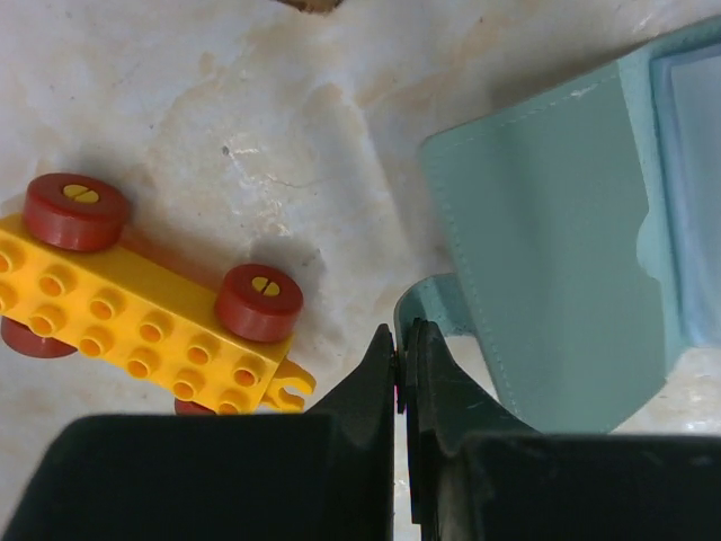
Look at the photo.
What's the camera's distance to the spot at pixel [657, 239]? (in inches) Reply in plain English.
The estimated depth of the spot at pixel [657, 239] from the camera is 5 inches.

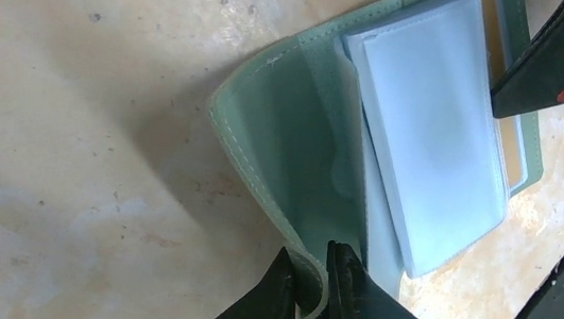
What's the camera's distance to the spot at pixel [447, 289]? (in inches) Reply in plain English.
The estimated depth of the spot at pixel [447, 289] from the camera is 8 inches.

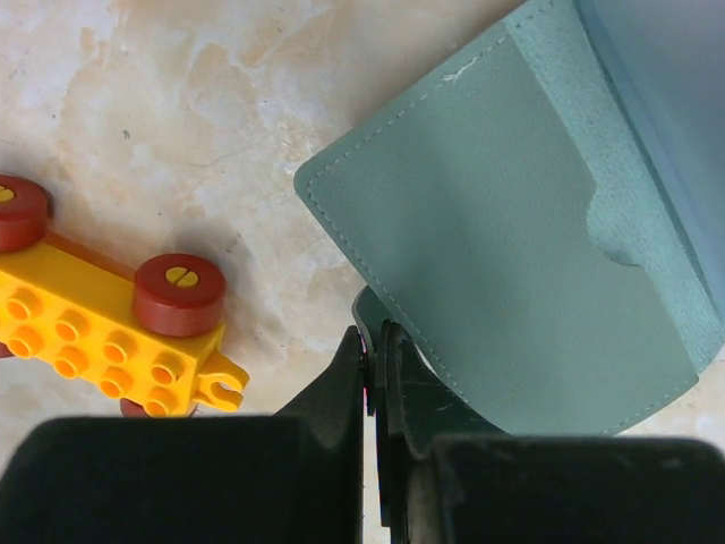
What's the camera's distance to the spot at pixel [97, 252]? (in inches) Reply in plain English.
The estimated depth of the spot at pixel [97, 252] from the camera is 7 inches.

